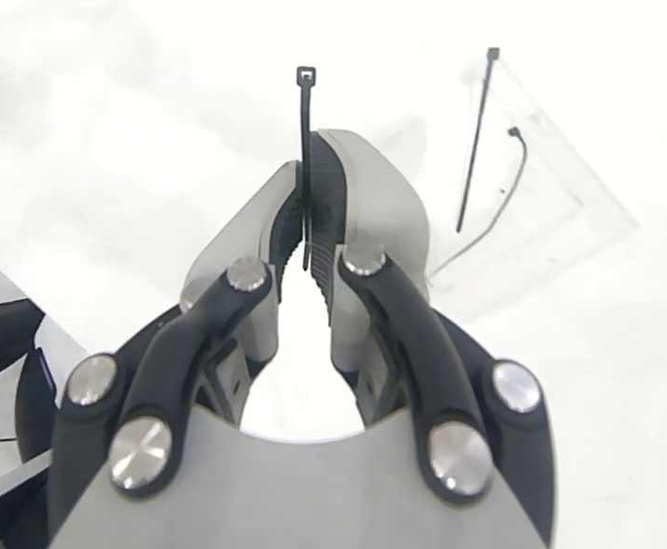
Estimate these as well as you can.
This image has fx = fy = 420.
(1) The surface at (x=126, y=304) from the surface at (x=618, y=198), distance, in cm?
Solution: approx 29.0 centimeters
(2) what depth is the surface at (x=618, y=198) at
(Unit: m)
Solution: The depth is 0.208 meters.
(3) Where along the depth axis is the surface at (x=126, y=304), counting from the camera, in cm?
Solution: Depth: 28.4 centimeters.
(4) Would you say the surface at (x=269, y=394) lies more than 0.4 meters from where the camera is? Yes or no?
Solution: No.
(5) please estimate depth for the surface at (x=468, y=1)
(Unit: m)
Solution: Roughly 0.191 meters from the viewpoint.
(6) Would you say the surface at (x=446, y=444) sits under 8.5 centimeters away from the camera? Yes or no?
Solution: Yes.
